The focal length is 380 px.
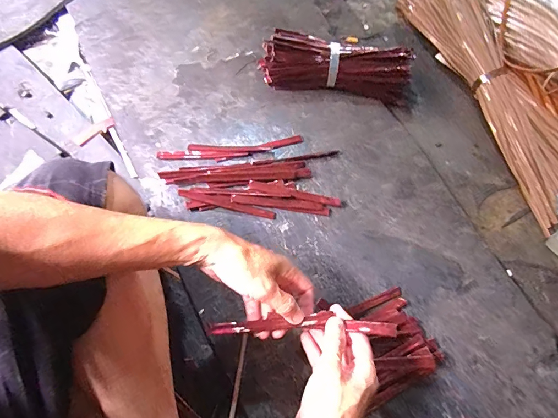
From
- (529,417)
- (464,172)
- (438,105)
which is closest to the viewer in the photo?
(529,417)

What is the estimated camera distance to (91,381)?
0.386m

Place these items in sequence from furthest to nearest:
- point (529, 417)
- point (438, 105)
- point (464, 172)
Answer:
point (438, 105) > point (464, 172) > point (529, 417)

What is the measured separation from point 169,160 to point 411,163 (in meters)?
0.394

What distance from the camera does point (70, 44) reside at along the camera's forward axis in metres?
0.695

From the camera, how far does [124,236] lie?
342 mm

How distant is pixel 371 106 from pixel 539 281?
383mm

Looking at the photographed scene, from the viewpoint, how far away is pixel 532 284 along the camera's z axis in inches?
22.12

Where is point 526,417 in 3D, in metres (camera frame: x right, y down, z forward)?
(0.317, 0.267, 0.482)

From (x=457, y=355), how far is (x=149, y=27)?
0.739m

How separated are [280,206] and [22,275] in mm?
349

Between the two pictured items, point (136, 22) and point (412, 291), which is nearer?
point (412, 291)

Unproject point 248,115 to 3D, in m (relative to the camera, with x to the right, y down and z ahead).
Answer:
(-0.053, -0.161, 0.649)

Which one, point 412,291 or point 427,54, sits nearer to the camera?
point 412,291

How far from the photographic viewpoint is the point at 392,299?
0.533m

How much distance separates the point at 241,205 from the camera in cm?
57.6

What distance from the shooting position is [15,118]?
0.620 meters

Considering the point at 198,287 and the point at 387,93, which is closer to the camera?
the point at 198,287

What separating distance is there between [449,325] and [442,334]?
0.64 inches

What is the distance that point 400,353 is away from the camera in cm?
49.2

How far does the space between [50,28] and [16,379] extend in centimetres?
64.9

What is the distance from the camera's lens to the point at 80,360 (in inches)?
14.97

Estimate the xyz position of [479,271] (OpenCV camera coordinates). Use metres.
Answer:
(0.293, 0.092, 0.552)
